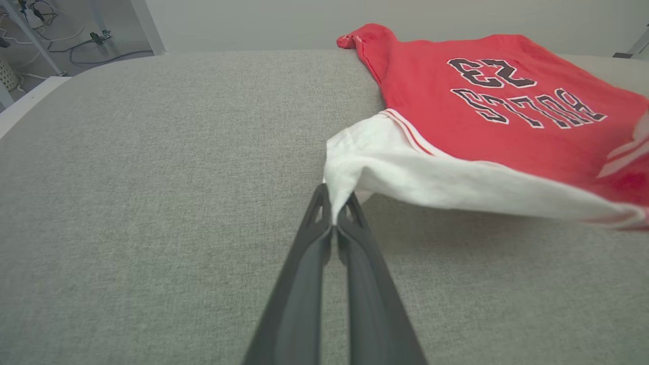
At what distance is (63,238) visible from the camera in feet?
0.495

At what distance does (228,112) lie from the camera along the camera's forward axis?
0.230m

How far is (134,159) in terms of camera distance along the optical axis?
193mm

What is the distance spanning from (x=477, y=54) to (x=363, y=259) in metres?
0.376

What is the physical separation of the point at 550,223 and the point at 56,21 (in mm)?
2160

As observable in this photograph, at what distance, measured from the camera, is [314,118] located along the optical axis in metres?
0.227

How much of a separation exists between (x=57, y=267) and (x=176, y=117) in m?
0.140

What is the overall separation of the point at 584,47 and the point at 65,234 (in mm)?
1007

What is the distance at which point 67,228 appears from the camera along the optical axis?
0.155 m

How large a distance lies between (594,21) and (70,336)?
985 millimetres

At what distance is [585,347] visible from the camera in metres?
0.127

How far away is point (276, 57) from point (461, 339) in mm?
330

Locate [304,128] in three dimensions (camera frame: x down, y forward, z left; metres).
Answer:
(-0.041, 0.217, 0.016)

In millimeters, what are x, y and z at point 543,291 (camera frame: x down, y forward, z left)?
(71, 143, -133)

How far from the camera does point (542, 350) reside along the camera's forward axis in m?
0.126

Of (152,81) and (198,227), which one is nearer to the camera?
(198,227)

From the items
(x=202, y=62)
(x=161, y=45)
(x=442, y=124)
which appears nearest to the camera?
(x=442, y=124)

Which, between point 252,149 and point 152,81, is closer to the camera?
point 252,149

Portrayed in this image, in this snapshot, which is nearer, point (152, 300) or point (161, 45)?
point (152, 300)

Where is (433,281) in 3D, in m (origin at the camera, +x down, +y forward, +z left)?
(0.063, 0.144, -0.065)

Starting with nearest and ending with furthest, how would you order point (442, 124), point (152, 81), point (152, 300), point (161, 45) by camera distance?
point (152, 300) < point (442, 124) < point (152, 81) < point (161, 45)

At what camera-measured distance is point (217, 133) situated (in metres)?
0.211

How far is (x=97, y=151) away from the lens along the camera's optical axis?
19.9 cm
